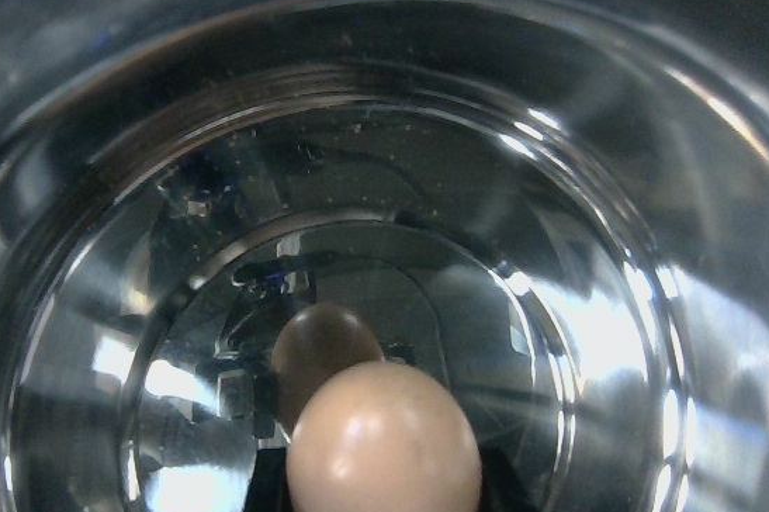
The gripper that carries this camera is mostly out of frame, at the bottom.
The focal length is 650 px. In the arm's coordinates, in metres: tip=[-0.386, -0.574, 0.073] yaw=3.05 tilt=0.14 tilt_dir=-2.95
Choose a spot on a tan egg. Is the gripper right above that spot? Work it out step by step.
Tan egg: pixel (384, 470)
Spot straight below the gripper: (378, 487)
Offset right in the picture ≈ -0.006 m
Offset up in the picture ≈ 0.019 m
Picture right, in the arm's axes = (cos(yaw), sin(yaw)) = (cos(3.05), sin(3.05)) = (-0.996, 0.091)
Picture up, in the arm's axes = (-sin(yaw), cos(yaw)) = (-0.091, -0.996)
Move = offset right × picture right + offset up × picture up = -0.006 × (-0.996, 0.091) + 0.019 × (-0.091, -0.996) = (0.004, -0.019) m
Target = tip + move = (-0.386, -0.574) + (0.004, -0.019) = (-0.382, -0.593) m
Length of the move = √(0.004² + (-0.019)²) = 0.019 m
Lined up (within 0.02 m)? 0.019 < 0.02, so yes
